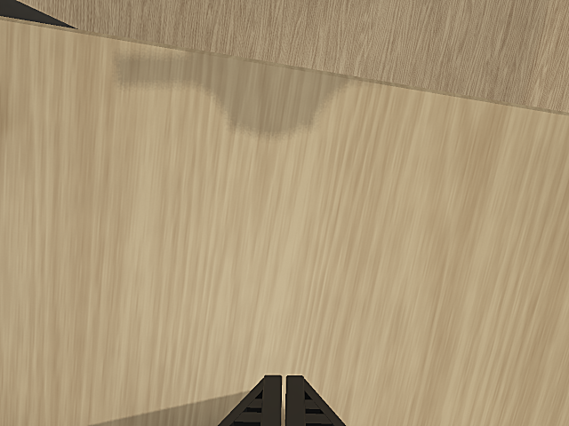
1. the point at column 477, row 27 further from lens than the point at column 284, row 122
yes
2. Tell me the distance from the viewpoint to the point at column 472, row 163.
~9.4 inches
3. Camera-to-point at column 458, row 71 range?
~42.2 inches
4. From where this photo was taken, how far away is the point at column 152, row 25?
~40.2 inches
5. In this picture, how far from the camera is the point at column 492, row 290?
~10.1 inches
